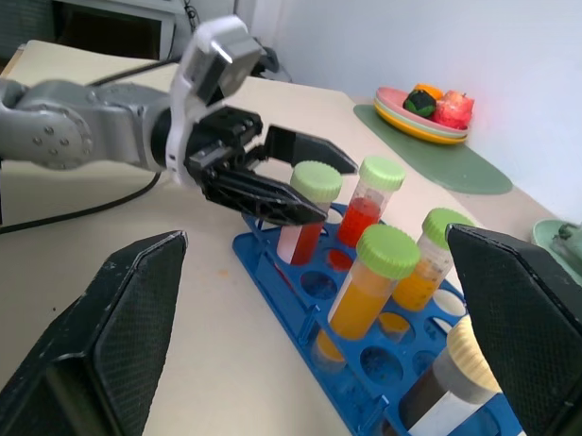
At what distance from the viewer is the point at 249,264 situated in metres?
0.32

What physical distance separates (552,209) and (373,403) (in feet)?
1.78

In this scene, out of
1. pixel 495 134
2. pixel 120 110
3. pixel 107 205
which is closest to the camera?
pixel 120 110

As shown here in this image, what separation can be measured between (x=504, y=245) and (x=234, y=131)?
19.8 centimetres

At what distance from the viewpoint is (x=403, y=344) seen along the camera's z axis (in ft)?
0.82

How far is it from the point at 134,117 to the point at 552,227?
0.54 metres

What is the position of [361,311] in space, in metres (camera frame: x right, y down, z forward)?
(0.041, 0.055, 0.221)

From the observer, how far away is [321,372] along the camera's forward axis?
0.848ft

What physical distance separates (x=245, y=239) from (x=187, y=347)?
0.11 m

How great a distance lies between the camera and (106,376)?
0.189 ft

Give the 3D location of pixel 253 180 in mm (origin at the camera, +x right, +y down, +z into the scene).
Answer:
(-24, -24, 236)

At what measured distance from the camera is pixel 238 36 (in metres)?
0.21

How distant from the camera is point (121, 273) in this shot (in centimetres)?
6.9

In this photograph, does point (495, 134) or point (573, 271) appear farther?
point (495, 134)

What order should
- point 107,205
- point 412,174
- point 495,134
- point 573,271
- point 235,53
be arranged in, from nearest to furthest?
point 235,53 < point 107,205 < point 573,271 < point 412,174 < point 495,134

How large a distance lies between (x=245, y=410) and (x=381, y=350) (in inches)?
3.71

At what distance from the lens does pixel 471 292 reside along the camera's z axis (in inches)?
3.51

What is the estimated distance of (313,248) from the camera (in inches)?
10.76

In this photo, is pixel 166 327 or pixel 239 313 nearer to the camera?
pixel 166 327

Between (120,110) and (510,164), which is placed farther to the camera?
(510,164)

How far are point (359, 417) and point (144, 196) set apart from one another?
274 mm

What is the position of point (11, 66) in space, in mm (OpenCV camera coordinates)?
(-399, -217, 518)

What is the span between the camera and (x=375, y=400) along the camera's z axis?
21.5 cm
